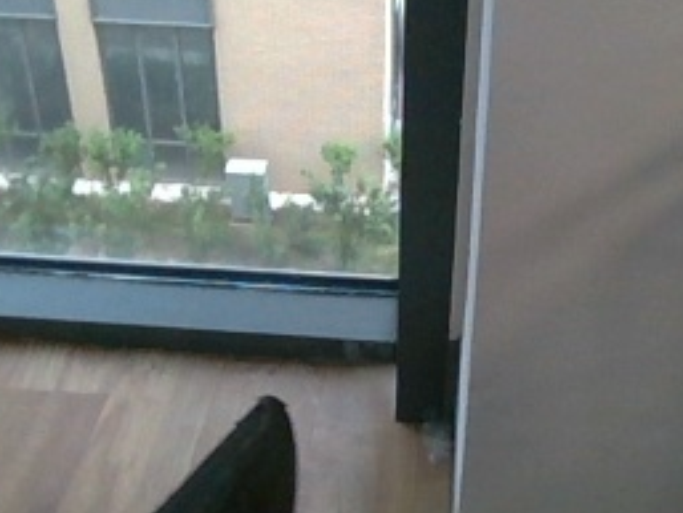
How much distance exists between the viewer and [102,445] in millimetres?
1003

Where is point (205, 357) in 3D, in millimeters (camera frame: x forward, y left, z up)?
(1096, 135, -101)

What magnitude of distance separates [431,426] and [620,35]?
1.819ft

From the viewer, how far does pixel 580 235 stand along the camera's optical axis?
0.598 m

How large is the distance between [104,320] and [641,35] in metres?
0.722

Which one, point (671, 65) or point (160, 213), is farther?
point (160, 213)

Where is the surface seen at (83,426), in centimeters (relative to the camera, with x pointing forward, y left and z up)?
(102.3, 23.9, -15.8)

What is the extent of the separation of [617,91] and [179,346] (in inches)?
26.17

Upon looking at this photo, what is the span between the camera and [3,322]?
3.679ft

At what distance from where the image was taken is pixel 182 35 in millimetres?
975

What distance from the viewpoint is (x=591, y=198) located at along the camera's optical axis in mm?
582

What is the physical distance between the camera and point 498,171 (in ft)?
1.909

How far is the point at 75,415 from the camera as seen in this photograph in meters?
1.037

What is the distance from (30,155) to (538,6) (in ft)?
2.310

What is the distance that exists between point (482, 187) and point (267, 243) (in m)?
0.547

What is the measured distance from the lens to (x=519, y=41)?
53.4 centimetres

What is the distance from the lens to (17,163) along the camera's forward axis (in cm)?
110.3

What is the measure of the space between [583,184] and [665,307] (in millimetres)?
100

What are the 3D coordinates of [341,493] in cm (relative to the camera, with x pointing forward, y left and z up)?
(94.7, -0.2, -20.7)
